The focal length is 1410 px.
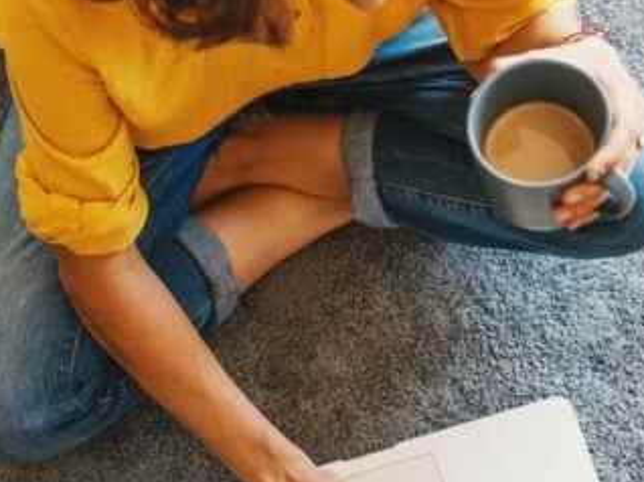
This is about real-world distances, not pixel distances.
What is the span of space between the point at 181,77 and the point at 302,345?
1.29 feet

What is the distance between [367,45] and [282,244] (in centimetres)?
27

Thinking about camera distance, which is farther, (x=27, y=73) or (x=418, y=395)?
(x=418, y=395)

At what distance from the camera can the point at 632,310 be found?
50.9 inches

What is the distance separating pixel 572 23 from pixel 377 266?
0.33m

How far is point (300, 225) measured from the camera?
4.16 ft

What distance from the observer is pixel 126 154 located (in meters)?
0.97

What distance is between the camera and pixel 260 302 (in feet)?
4.25

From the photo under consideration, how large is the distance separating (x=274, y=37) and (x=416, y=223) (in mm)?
448

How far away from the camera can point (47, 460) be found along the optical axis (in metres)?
1.24

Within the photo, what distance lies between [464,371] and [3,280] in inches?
16.6

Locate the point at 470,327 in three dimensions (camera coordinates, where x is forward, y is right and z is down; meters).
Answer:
(1.29, 0.14, 0.08)

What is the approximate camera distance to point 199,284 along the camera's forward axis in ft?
3.98

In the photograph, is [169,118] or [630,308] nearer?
[169,118]

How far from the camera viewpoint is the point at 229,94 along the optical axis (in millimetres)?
1025

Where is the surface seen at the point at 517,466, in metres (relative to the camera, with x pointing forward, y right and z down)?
(1.20, 0.16, 0.19)

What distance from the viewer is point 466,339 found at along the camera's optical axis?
1290mm

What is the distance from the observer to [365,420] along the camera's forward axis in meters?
1.27

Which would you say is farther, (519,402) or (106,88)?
(519,402)

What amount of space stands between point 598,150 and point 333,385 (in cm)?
46

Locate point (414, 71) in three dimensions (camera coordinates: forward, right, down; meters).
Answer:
(1.17, 0.08, -0.14)
